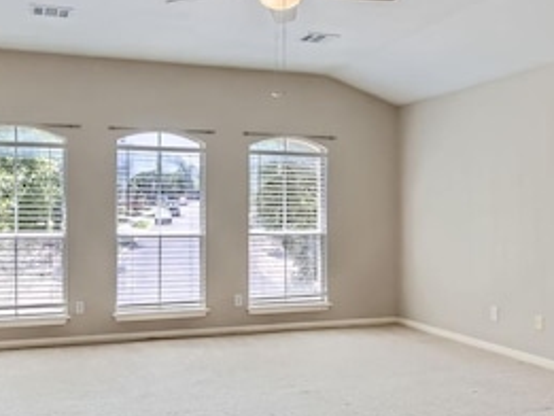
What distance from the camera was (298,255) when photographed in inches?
280

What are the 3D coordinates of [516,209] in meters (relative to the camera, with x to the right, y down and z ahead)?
(2.15, 0.02, 5.99)

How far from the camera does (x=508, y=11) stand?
4.96m

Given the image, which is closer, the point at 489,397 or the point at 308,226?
the point at 489,397

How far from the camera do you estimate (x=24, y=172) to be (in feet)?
19.5

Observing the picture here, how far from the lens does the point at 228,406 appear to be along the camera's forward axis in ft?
14.1

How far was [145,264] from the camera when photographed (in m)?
6.38

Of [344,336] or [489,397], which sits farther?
[344,336]

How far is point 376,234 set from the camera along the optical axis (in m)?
7.47

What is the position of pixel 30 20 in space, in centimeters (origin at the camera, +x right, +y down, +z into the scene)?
(-200, -152, 502)

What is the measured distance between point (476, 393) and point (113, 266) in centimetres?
349

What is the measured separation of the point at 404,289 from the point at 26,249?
4.20 meters

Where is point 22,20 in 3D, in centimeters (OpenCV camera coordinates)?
(-207, -152, 502)

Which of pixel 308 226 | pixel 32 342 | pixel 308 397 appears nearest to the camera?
pixel 308 397

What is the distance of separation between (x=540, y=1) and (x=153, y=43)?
317 cm

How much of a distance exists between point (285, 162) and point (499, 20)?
8.92 ft

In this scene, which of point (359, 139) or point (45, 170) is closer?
point (45, 170)

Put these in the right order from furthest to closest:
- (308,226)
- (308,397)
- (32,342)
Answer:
(308,226)
(32,342)
(308,397)

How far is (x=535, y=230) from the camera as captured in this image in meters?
5.80

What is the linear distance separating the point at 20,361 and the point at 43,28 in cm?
286

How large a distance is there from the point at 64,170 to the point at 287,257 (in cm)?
257

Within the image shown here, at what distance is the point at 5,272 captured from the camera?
19.1 ft

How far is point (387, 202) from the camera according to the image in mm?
7540
